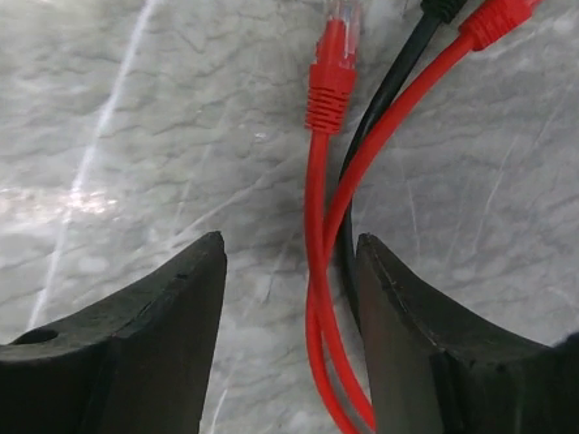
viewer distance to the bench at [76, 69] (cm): 16.0
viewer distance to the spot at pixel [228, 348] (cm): 20.3
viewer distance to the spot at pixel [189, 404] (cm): 10.6
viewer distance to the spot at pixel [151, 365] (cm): 8.2
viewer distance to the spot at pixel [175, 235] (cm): 18.4
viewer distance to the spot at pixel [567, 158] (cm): 19.8
